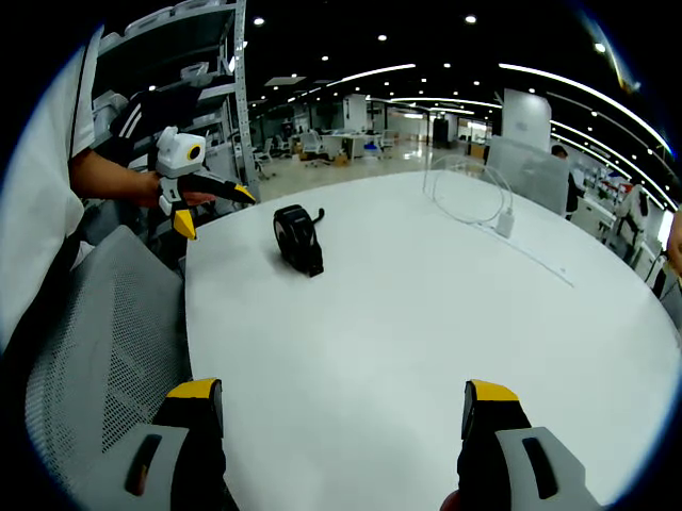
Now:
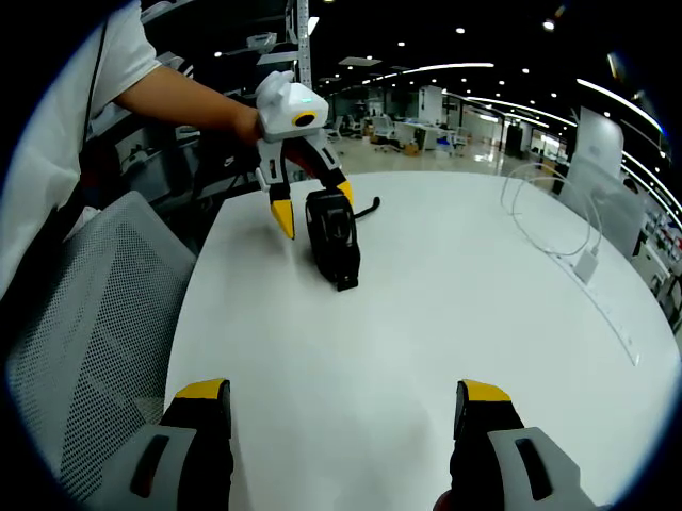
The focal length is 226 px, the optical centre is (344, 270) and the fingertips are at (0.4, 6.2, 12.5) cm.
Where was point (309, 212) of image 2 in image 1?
[279, 224]
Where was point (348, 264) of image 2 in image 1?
[314, 258]
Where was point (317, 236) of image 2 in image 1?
[287, 241]
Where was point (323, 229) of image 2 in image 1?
[293, 234]
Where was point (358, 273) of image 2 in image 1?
[323, 262]
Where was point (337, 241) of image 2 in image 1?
[304, 240]
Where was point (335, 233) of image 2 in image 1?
[302, 235]
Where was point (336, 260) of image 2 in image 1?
[305, 255]
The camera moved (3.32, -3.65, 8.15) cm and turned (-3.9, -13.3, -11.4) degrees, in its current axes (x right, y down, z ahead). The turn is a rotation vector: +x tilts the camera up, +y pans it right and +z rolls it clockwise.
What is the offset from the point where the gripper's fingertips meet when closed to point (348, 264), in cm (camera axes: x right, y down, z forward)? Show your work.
Same point in image 1: (314, 258)
Lens distortion: small
With the camera's turn undone = (314, 258) rotated by (3.9, 13.3, 11.4) degrees = (371, 242)
Disparity in x = 371 - 348 = 23 px
Pixels from centre = 371 - 344 = 27 px
Depth = (focal length * move right - pixels from centre * move ahead) / disparity = (226 * 3.32 - 27 * 8.15) / 23 = (750.32 - 220.05) / 23 = 530.27 / 23 = 23.1 cm
Right of the camera = (x - centre x) * depth / focal length = (348 - 344) * 23.1 / 226 = 0.4 cm
Down from the camera = (y - centre y) * depth / focal length = (264 - 270) * 23.1 / 226 = -0.6 cm
Offset = (right, down, depth) - fingertips = (0.4, -0.6, 23.1) - (0.4, 6.2, 12.5) = (0.0, -6.8, 10.6) cm
Is that point where the fingertips would close? no
